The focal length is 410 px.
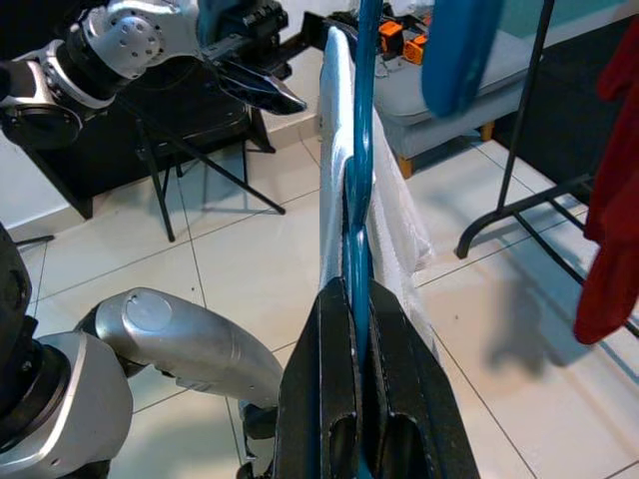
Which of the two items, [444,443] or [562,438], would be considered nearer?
[444,443]

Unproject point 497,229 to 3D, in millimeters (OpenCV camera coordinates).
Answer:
(498, -9, 1125)

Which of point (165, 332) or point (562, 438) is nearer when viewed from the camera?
point (165, 332)

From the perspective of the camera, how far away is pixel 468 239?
1078 millimetres

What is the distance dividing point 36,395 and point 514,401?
867mm

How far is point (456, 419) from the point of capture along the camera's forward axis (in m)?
0.07

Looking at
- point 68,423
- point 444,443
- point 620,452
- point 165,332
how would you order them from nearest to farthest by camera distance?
point 444,443, point 68,423, point 165,332, point 620,452

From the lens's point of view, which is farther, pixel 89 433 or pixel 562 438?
pixel 562 438

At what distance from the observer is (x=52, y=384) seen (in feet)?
1.01

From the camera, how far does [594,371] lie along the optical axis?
0.86m

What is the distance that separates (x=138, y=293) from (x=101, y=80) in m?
0.22

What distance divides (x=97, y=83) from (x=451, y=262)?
36.83 inches

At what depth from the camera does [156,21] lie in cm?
31.9

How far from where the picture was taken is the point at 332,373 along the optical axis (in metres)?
0.07

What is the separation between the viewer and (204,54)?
11.22 inches

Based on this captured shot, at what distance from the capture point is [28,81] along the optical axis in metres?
0.34

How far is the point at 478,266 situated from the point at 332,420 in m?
1.08

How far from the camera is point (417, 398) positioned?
67mm

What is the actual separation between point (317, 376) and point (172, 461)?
105.0 centimetres

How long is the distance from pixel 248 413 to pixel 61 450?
0.36 metres

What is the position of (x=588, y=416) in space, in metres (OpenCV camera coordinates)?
(0.542, 0.371, 0.811)

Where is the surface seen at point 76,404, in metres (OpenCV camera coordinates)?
(-0.188, 0.134, 0.314)

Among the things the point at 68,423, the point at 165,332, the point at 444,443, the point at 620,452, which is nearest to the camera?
the point at 444,443
